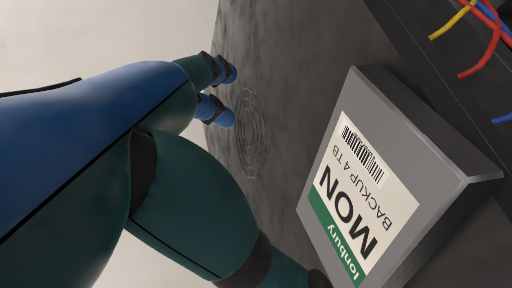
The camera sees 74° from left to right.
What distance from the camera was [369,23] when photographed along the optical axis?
0.759 feet

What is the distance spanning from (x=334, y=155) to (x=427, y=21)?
33.9 centimetres

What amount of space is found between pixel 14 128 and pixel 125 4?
1.139 m

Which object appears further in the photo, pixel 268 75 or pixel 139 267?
pixel 139 267

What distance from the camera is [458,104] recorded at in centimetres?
19.5

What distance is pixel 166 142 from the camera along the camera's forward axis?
8.7cm

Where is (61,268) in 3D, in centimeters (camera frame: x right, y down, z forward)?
(-3.4, 2.2, 6.0)

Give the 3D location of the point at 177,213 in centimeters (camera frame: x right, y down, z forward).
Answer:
(-2.0, 1.7, 8.4)

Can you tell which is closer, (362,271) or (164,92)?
(164,92)

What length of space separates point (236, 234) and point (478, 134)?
0.518 feet

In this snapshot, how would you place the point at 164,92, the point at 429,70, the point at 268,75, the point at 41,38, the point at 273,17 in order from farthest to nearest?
the point at 41,38
the point at 268,75
the point at 273,17
the point at 429,70
the point at 164,92

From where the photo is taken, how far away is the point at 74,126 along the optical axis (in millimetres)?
69

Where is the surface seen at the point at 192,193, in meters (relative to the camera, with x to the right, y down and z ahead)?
(-0.016, 0.012, 0.086)

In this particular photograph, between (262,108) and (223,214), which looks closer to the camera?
(223,214)

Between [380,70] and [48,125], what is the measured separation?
19.4cm

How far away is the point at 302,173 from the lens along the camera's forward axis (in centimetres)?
34.4

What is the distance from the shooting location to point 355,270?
0.227 m

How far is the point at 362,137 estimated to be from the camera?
8.17 inches

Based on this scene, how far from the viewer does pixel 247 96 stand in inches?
18.95

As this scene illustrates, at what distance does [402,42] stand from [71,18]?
3.319ft

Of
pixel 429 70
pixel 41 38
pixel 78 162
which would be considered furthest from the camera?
pixel 41 38

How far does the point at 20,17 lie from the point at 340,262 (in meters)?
1.063

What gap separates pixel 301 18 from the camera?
0.318m
